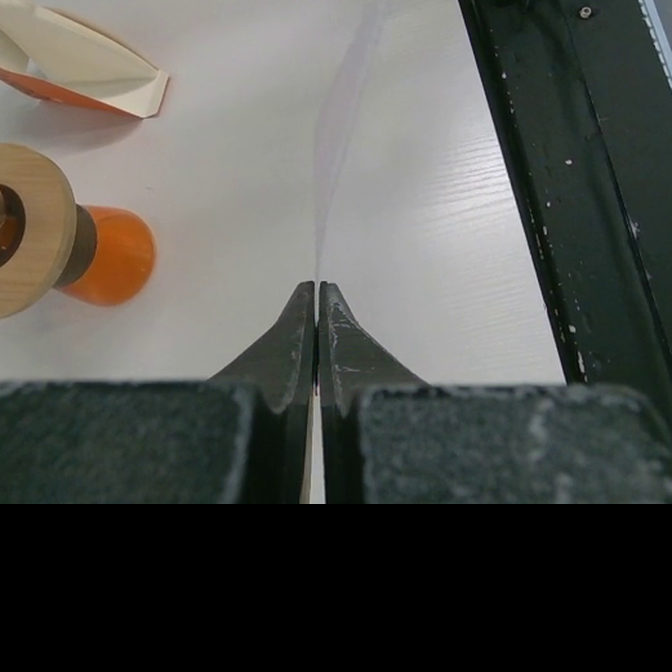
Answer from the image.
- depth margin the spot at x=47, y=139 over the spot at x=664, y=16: 9.5 cm
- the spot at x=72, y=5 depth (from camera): 52.2 cm
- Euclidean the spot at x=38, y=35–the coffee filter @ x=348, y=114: 28.5 cm
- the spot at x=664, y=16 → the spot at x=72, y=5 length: 56.7 cm
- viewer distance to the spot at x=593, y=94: 40.0 cm
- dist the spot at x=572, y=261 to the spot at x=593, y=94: 13.6 cm
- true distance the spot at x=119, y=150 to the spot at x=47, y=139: 8.6 cm
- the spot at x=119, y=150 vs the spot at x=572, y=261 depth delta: 9.5 cm
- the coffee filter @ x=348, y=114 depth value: 44.1 cm
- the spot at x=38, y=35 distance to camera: 43.0 cm
